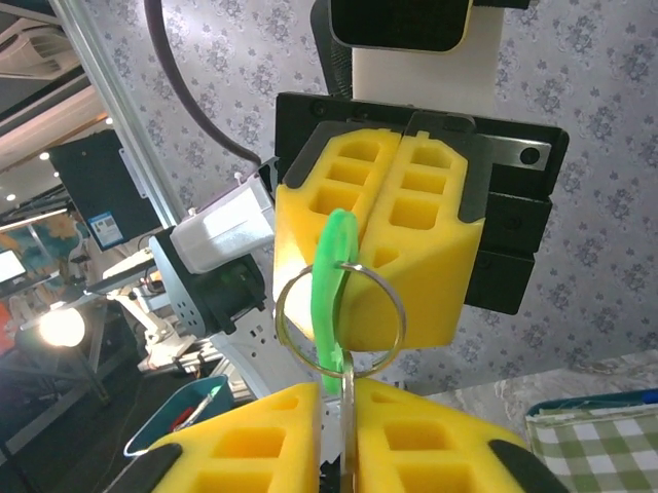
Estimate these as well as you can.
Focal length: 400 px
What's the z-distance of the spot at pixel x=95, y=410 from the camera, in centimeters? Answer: 316.7
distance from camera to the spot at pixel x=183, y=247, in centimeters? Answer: 40.3
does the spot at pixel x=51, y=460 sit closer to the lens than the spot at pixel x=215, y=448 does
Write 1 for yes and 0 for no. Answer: 0
